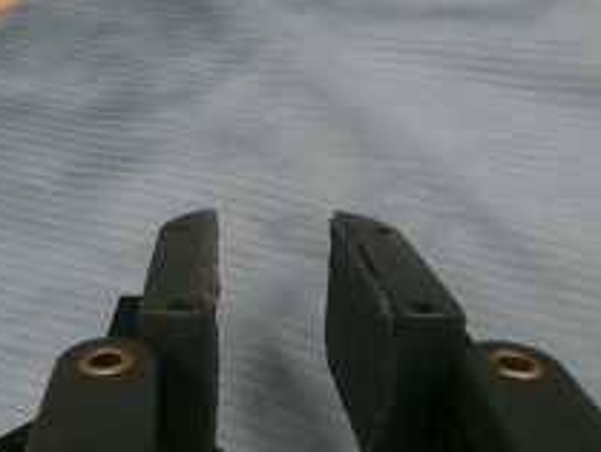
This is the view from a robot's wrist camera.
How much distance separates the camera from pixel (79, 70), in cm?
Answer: 16.7
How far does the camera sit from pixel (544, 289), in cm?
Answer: 13.6
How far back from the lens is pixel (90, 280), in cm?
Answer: 13.4
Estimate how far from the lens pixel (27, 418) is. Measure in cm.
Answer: 11.7
